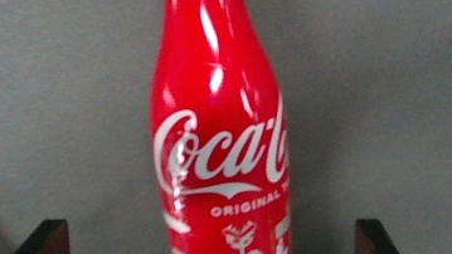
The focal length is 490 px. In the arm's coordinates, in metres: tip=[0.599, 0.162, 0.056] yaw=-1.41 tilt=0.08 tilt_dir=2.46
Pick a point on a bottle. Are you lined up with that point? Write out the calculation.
Bottle: at (217, 138)
Spot straight below the gripper: (212, 208)
Offset right in the image ≈ 0.003 m
Offset up in the image ≈ 0.026 m
Image right, in the arm's axes = (cos(yaw), sin(yaw)) = (cos(-1.41), sin(-1.41)) = (0.160, -0.987)
Image up, in the arm's axes = (-sin(yaw), cos(yaw)) = (0.987, 0.160)
Move = offset right * image right + offset up * image up = 0.003 * (0.160, -0.987) + 0.026 * (0.987, 0.160) = (0.026, 0.001) m
Goal = tip + move = (0.599, 0.162) + (0.026, 0.001) = (0.625, 0.163) m
Length of the move = sqrt(0.026^2 + 0.001^2) = 0.026 m
Lined up (within 0.02 m)? 0.026 >= 0.02, so no
